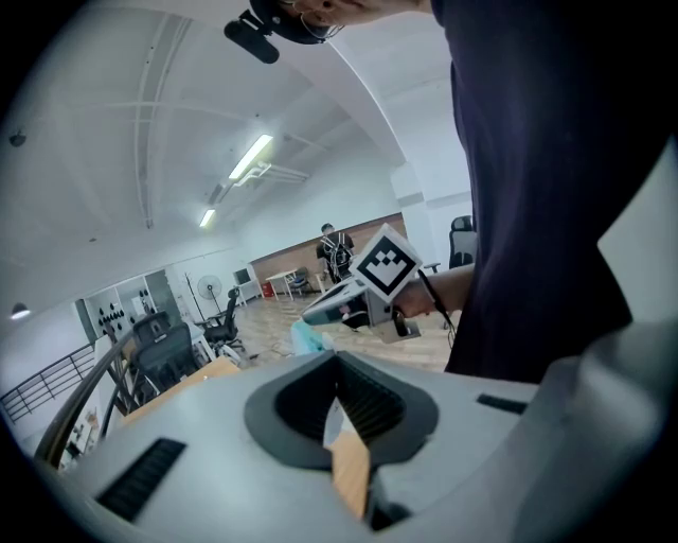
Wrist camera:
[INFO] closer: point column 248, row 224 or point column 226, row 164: point column 226, row 164
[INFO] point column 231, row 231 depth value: 4.82 m
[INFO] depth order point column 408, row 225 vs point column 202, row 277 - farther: point column 202, row 277
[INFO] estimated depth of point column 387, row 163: 2.50 m
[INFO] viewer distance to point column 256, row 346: 2.27 m
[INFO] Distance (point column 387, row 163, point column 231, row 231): 5.11 m
